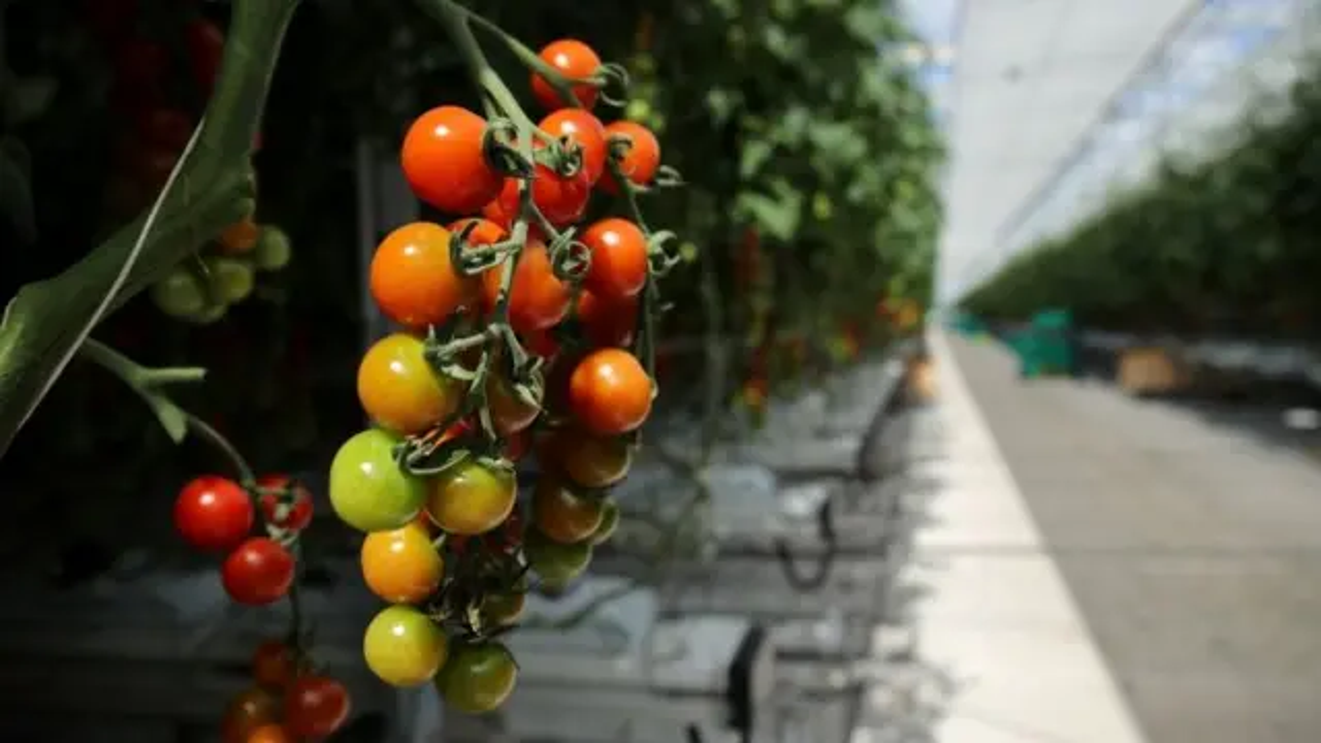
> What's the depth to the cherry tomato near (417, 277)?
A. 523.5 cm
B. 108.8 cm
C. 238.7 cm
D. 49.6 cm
D
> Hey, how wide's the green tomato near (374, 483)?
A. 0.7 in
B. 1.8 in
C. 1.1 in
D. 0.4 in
C
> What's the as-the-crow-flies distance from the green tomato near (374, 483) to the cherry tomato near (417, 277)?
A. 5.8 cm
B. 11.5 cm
A
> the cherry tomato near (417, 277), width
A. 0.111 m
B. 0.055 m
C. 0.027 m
C
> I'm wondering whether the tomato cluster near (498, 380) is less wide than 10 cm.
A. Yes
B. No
A
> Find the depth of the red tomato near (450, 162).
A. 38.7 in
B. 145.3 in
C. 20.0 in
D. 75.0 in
C
